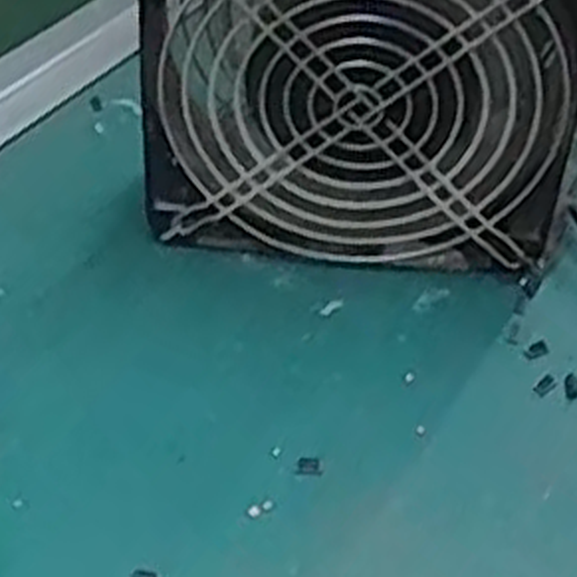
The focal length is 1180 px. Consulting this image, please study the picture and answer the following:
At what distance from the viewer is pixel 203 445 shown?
1.263 feet

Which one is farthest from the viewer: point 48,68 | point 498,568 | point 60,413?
point 48,68

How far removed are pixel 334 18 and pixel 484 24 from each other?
0.160 feet

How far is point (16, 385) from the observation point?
402 mm

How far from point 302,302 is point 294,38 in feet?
0.328

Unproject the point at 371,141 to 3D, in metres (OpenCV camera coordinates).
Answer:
(0.029, -0.051, 0.406)

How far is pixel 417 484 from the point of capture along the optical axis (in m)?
0.379

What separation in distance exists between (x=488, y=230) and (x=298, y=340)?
0.080 meters

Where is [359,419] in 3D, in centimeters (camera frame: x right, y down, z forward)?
(2.4, 4.3, 39.3)

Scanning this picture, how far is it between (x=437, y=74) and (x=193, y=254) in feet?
0.389

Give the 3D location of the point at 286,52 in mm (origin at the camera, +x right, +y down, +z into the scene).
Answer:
(-1, -78, 385)

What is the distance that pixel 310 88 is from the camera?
39.4cm

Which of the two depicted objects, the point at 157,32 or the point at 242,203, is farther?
the point at 242,203

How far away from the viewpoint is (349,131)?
0.405m

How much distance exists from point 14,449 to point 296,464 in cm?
8.9

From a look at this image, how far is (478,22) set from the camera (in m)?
0.373

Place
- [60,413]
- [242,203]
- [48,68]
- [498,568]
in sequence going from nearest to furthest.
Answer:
[498,568], [60,413], [242,203], [48,68]

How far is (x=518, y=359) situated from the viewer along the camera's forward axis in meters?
0.420

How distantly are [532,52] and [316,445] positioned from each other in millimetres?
146

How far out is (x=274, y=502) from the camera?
14.48 inches

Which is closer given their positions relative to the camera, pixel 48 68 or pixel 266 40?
pixel 266 40

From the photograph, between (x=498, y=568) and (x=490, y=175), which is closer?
(x=498, y=568)

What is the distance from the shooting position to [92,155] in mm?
491
